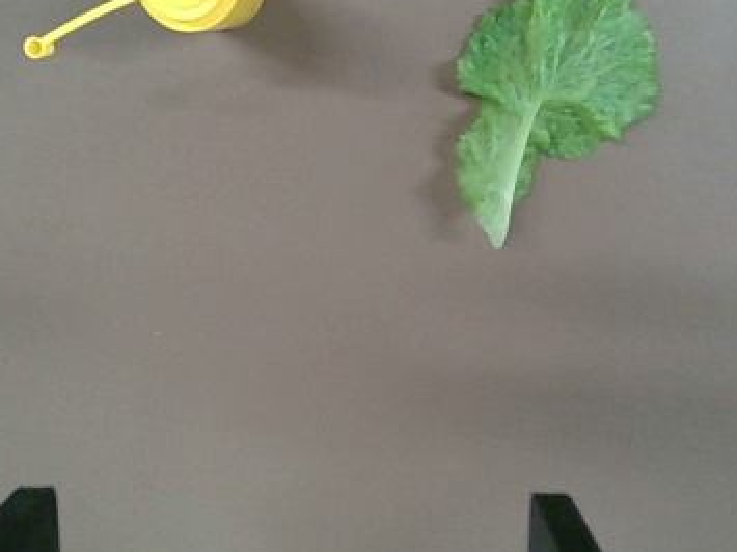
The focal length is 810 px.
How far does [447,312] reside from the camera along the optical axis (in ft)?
1.803

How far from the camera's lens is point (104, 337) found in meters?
0.547

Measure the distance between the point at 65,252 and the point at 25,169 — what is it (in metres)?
0.060

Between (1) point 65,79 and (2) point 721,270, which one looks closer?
(1) point 65,79

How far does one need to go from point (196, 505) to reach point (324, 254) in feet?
0.690

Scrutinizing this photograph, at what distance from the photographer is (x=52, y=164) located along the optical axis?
51.0 centimetres

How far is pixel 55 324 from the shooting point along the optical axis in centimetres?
54.3

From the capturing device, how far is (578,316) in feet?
1.816

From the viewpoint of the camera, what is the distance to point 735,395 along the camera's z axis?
0.575 m

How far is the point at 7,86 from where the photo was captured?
49.4cm

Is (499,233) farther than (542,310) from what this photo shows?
No

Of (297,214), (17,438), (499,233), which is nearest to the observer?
(499,233)

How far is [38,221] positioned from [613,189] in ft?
1.241

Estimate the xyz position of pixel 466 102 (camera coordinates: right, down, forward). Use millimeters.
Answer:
(62, -111, 508)

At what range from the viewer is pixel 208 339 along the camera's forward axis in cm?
55.0

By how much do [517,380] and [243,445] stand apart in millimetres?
197

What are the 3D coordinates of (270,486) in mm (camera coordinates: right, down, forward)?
(-70, 150, 585)
